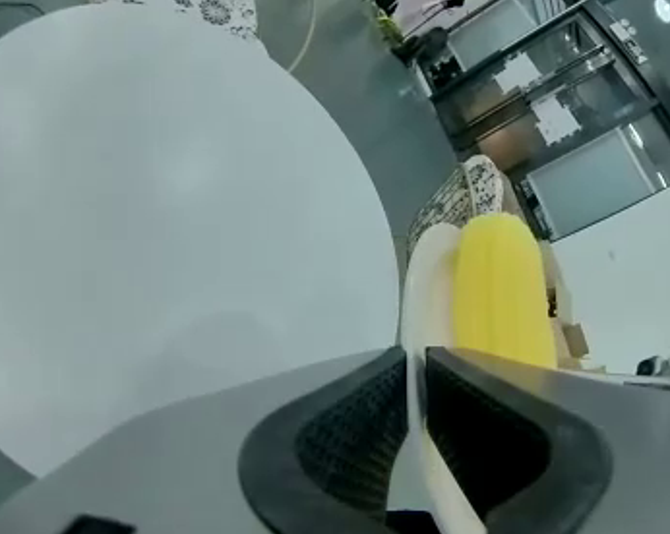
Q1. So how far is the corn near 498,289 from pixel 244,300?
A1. 0.20 metres

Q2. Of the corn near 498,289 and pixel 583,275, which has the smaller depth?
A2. the corn near 498,289

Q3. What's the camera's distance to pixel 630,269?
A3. 1.90 metres

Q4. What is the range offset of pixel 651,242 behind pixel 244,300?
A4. 1.47 metres

